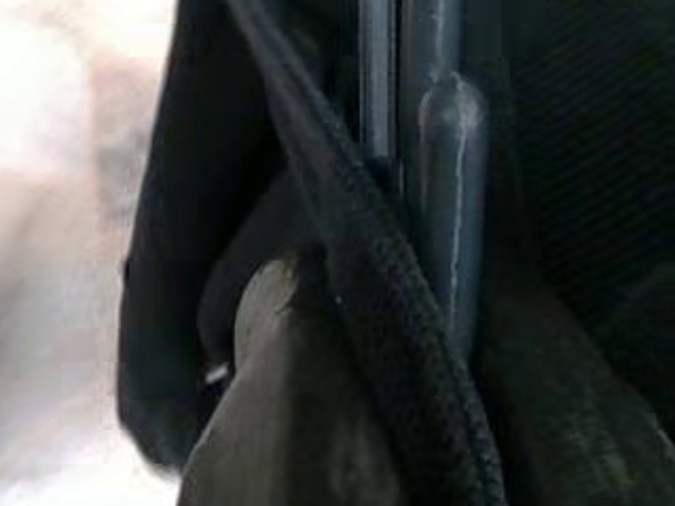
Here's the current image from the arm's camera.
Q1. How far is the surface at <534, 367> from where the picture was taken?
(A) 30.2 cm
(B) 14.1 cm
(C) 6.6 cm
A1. C

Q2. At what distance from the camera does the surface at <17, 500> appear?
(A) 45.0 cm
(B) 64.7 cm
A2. B

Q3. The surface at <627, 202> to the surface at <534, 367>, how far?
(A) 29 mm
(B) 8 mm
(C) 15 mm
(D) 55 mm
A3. A

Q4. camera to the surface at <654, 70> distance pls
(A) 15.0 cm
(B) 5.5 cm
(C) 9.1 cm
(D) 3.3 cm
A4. C

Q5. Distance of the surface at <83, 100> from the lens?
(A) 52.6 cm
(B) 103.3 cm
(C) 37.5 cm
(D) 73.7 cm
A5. D

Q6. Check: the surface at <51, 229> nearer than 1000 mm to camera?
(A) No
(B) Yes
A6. B

